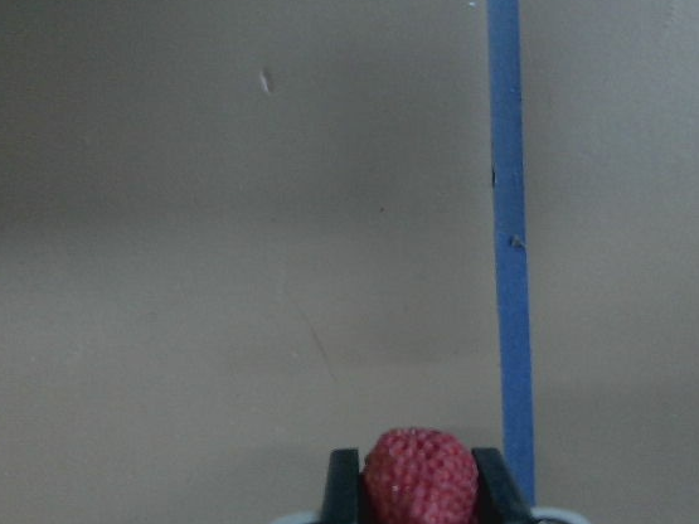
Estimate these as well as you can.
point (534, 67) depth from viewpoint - 7 in
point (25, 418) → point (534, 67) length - 7 in
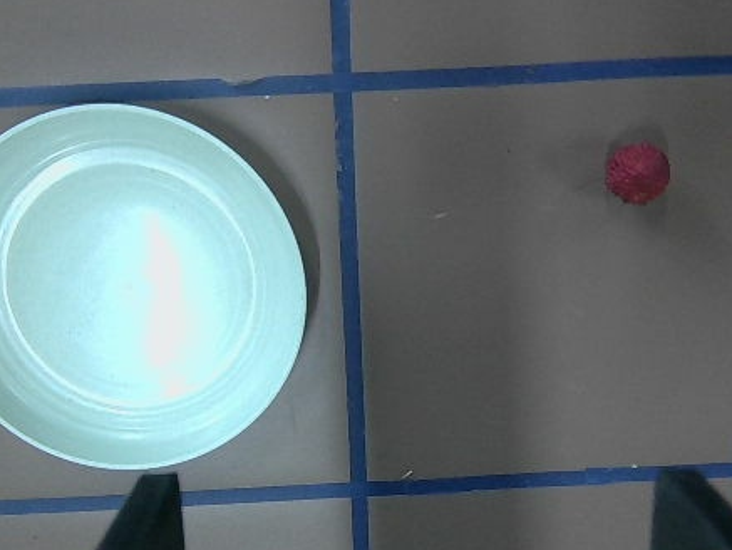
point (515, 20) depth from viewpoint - 16 in
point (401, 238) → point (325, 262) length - 2 in
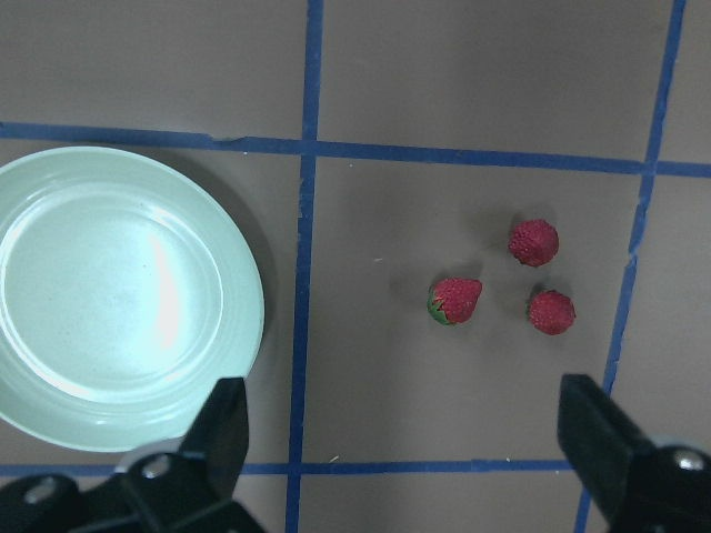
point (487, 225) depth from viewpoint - 14 in
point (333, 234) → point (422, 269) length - 3 in
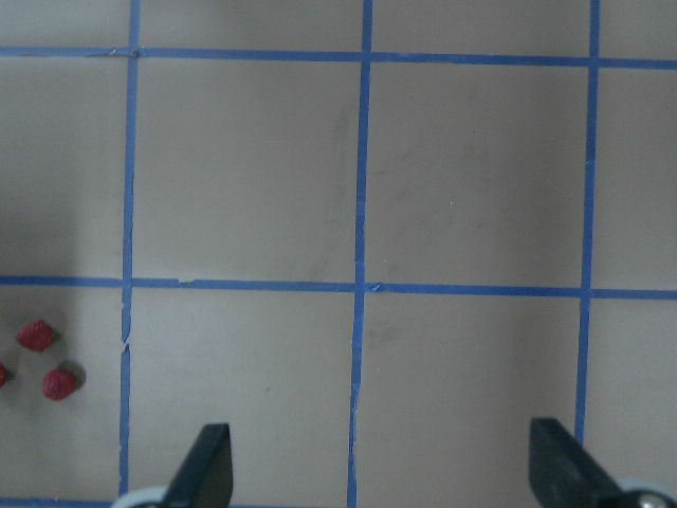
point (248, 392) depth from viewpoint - 20 in
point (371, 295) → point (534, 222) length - 7 in
